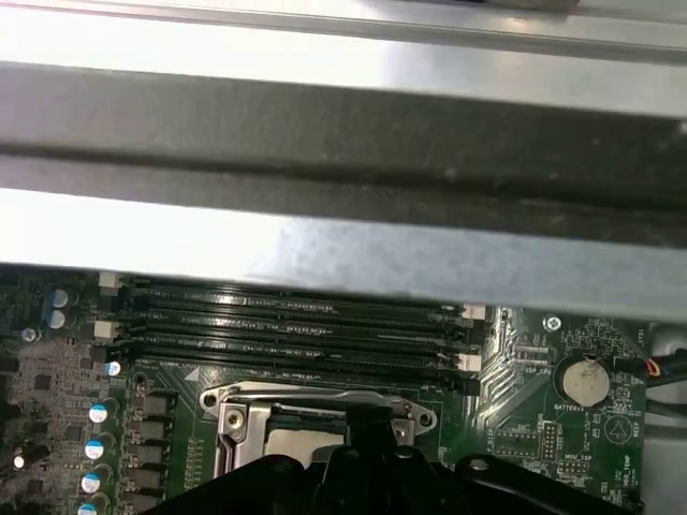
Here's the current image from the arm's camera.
Looking through the camera, the spot at pixel <490, 156> is about 3.8 cm away.
The camera's distance to the spot at pixel <293, 401> comes out to 18.2 cm.
In camera coordinates, the spot at pixel <597, 373> has a depth of 17.9 cm.
The spot at pixel <33, 292> sits 18.7 cm from the camera.
Seen from the camera, the spot at pixel <432, 430> lies at a depth of 18.4 cm.
The spot at pixel <260, 190> appears at a camera distance of 3.9 cm.
Taking depth into account, the spot at pixel <260, 190> and the spot at pixel <293, 401> are 15.8 cm apart.
The distance from the camera to the spot at pixel <151, 315> is 18.3 cm.
